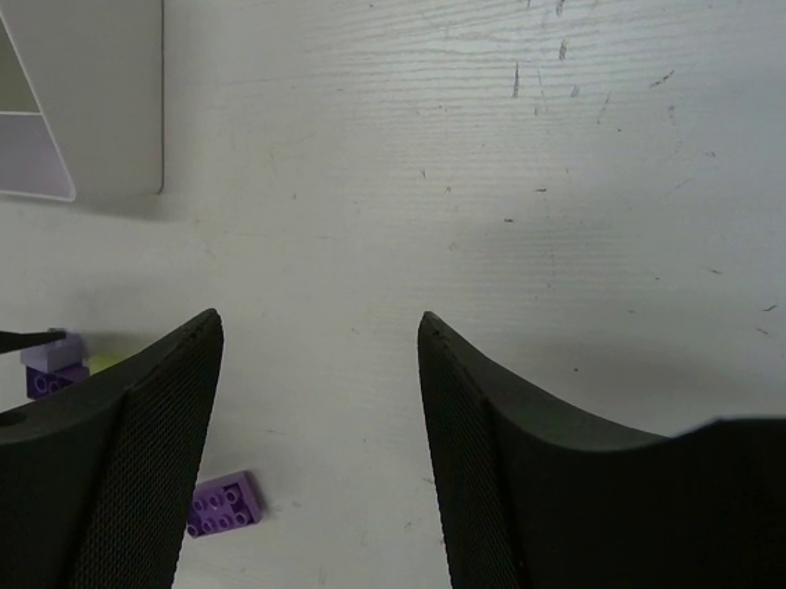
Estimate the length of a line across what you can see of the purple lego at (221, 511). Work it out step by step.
Physical size ≈ 3.4 cm
Endpoints: (213, 481), (226, 529)
Size in the image = √((226 − 213)² + (529 − 481)²) = 50 px
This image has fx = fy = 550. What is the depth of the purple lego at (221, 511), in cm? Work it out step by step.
Distance from the camera = focal length × physical size / size in the image = 550 × 3.4 / 50 = 37.4 cm
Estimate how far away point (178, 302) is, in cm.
38.4
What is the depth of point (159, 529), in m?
0.101
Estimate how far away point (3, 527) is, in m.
0.058
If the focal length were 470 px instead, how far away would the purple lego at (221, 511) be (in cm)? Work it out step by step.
Distance from the camera = focal length × physical size / size in the image = 470 × 3.4 / 50 = 32.0 cm
